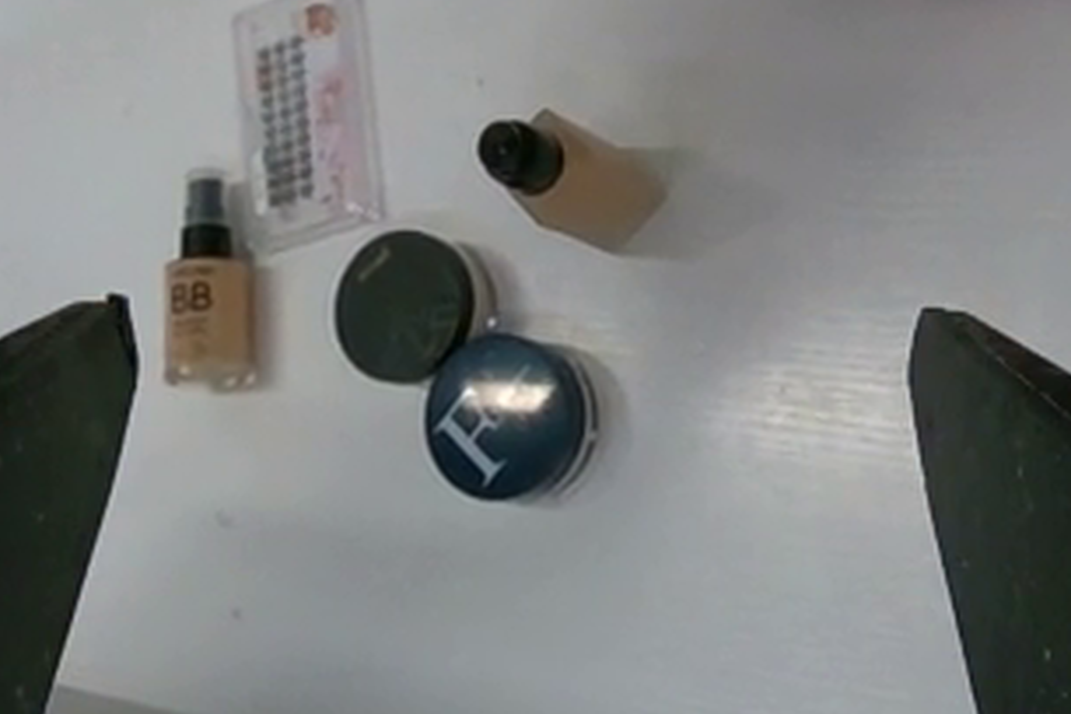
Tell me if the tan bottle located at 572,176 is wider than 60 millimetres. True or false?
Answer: False.
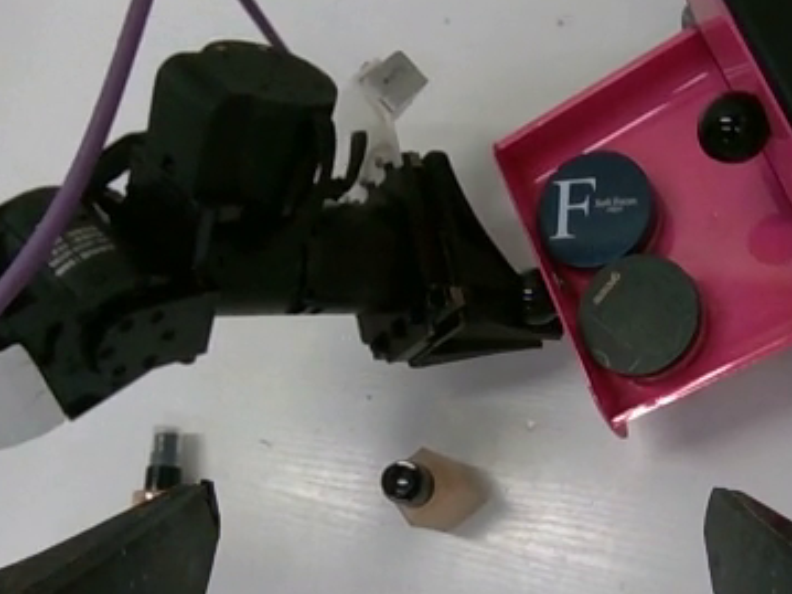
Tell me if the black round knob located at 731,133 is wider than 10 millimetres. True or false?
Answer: True.
